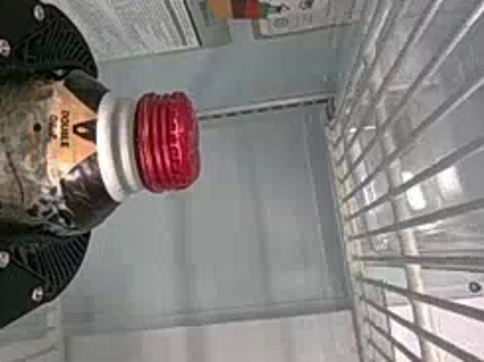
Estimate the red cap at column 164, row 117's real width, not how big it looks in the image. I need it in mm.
Roughly 20 mm.
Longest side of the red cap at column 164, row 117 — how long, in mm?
Roughly 31 mm.
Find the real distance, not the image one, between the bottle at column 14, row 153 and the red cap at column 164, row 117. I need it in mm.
Roughly 47 mm.
